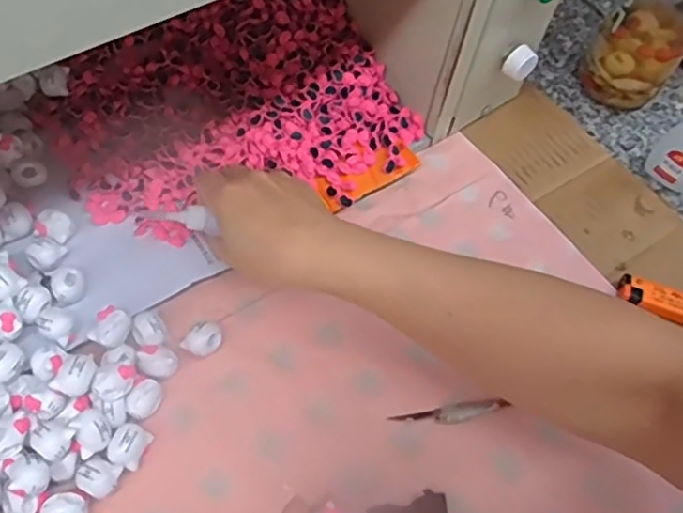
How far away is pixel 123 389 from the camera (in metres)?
0.387

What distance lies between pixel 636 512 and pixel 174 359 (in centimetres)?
30.1

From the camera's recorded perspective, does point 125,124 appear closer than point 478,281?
No

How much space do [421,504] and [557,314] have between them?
5.42 inches

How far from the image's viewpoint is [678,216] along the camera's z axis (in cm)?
54.6

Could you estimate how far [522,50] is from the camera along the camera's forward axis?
1.666 ft

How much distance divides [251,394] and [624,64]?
0.431 metres

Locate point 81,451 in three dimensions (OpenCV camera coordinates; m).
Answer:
(-0.154, 0.115, 0.374)

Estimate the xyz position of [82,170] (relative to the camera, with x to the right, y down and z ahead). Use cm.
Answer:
(-19.9, -6.6, 48.5)

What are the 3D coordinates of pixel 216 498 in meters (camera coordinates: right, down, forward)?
(-0.076, 0.147, 0.390)

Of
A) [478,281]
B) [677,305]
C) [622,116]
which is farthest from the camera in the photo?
[622,116]

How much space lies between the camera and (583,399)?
36.1 centimetres

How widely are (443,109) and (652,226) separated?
192 millimetres

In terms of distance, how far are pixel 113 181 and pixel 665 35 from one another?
0.487 m

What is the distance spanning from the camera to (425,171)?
54.8 cm

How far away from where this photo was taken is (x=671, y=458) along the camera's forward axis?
1.118 feet

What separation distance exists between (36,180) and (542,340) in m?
0.372

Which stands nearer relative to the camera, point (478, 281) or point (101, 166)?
point (478, 281)

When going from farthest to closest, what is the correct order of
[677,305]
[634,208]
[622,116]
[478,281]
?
[622,116] > [634,208] > [677,305] > [478,281]

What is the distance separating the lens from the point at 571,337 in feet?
1.192

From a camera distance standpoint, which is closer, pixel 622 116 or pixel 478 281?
pixel 478 281

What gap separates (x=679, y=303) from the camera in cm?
48.5

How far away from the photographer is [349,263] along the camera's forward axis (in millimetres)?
396
